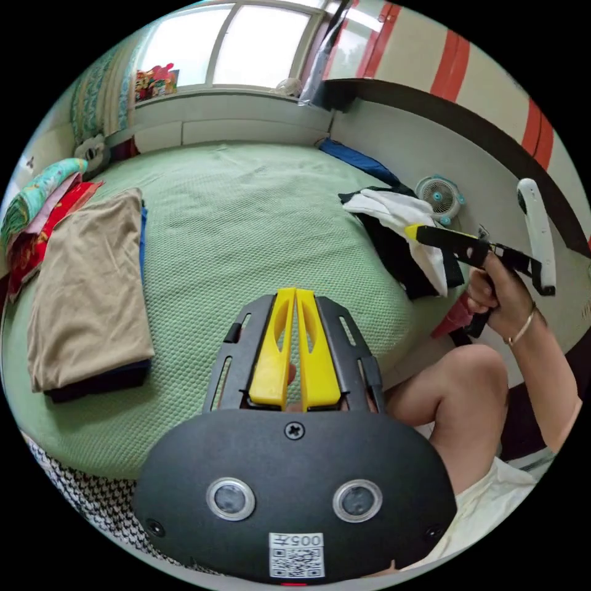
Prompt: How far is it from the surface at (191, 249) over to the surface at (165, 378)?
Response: 240 mm

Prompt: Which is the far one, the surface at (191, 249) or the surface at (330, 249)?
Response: The surface at (330, 249)

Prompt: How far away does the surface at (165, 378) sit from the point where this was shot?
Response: 187 mm

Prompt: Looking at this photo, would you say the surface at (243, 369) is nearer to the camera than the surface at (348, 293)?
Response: Yes

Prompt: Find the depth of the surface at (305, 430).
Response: 47 mm

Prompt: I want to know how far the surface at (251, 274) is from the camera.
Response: 302 mm

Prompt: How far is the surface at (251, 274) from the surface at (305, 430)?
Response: 284 mm

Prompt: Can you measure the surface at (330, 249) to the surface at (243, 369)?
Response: 359 mm

